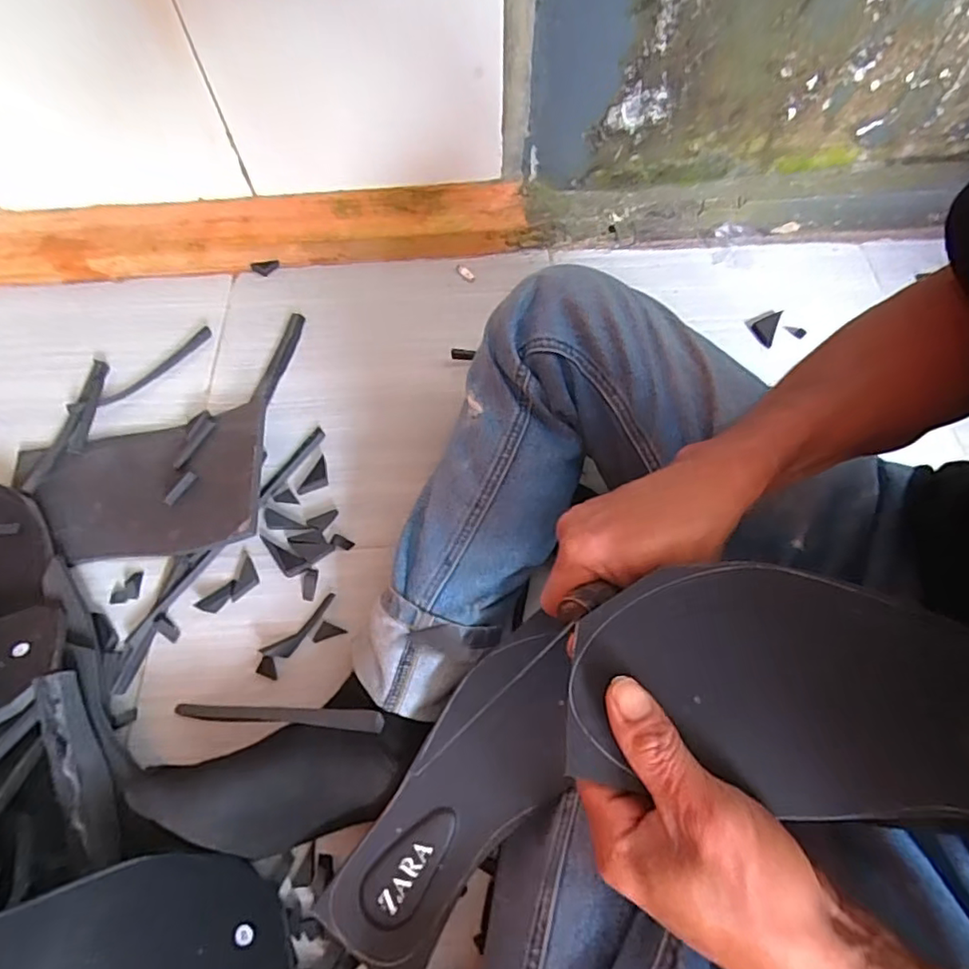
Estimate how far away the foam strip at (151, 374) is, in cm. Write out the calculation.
Opposite edges: (101, 406), (211, 330)
True size ≈ 15.3 cm
Size in the image = √((211 − 101)² + (406 − 330)²) = 134 px
Focal length ≈ 570 px
Distance = focal length × true size / size in the image = 570 × 15.3 / 134 = 65.1 cm
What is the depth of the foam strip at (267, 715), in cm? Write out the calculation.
Opposite edges: (175, 714), (385, 720)
True size ≈ 16.4 cm
Size in the image = √((385 − 175)² + (720 − 714)²) = 210 px
Distance = focal length × true size / size in the image = 570 × 16.4 / 210 = 44.5 cm
